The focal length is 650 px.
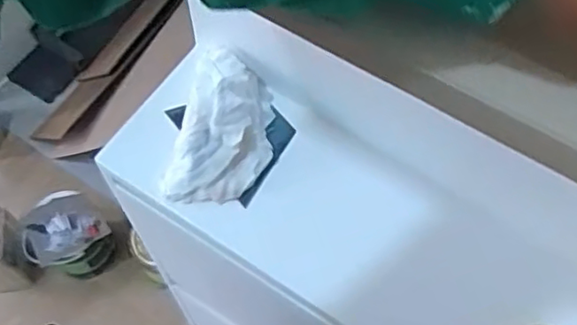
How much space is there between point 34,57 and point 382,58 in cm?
192.1

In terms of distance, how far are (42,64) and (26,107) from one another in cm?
15.3

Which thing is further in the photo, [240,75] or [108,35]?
[108,35]

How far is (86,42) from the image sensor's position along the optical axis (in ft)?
6.454

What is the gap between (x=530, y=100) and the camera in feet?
0.811

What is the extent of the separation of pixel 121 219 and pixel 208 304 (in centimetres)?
103.8

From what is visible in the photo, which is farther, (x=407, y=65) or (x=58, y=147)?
(x=58, y=147)

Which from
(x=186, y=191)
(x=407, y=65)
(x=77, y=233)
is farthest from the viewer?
(x=77, y=233)

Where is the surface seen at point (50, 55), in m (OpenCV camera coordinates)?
(-0.727, -0.328, 1.994)

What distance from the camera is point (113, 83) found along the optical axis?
1.854 metres

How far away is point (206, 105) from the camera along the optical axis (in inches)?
26.64

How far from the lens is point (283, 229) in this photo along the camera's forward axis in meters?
0.700

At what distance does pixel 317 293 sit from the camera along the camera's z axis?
703 mm

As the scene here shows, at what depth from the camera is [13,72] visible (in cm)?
200.6

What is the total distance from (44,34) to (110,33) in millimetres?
196

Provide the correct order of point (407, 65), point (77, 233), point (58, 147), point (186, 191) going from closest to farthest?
point (407, 65)
point (186, 191)
point (77, 233)
point (58, 147)

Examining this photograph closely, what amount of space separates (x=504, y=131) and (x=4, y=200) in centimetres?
187.7

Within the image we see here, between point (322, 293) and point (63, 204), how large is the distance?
1151 millimetres

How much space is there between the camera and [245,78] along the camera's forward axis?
70.9 cm

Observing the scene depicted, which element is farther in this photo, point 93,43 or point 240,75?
point 93,43

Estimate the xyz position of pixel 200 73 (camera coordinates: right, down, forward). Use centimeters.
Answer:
(-9.7, -9.8, 72.1)

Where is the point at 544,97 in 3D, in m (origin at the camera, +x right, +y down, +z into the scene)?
(0.097, -0.024, 0.247)

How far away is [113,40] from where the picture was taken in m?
1.936
